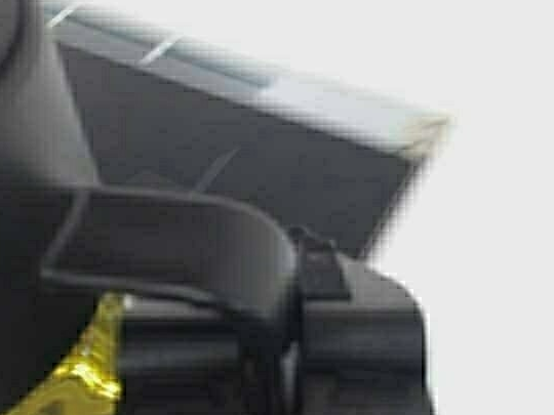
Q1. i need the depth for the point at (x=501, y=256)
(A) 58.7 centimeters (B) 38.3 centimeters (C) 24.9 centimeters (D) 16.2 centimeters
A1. A

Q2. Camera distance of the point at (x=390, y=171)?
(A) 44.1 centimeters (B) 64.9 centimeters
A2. B

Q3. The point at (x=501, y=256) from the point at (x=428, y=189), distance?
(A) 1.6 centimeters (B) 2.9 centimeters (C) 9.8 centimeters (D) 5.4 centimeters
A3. C

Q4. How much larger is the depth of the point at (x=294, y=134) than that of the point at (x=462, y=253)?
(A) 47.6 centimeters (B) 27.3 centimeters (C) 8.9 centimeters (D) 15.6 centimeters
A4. C

